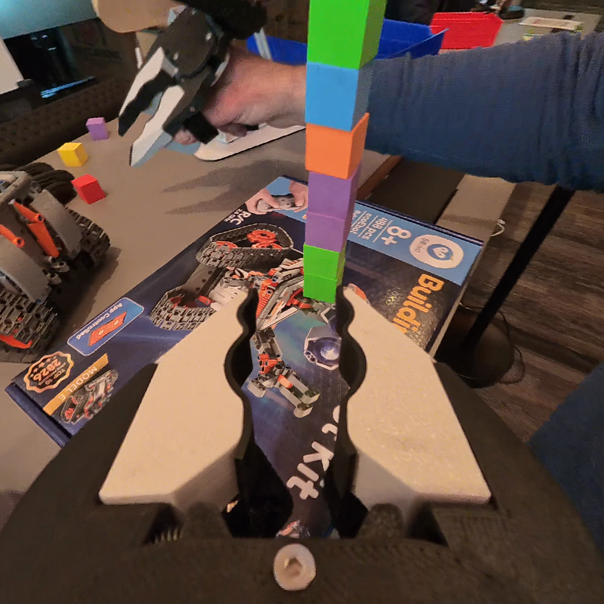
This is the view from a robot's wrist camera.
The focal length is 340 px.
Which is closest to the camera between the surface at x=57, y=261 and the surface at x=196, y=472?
The closer one is the surface at x=196, y=472.

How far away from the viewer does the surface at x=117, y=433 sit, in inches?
The camera is 2.8 inches from the surface at x=117, y=433.

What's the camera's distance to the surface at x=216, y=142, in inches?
Roughly 23.0 inches from the viewpoint.

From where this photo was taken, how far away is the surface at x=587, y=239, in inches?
83.8 inches from the camera.

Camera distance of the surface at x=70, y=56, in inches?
It's about 127.4 inches away.

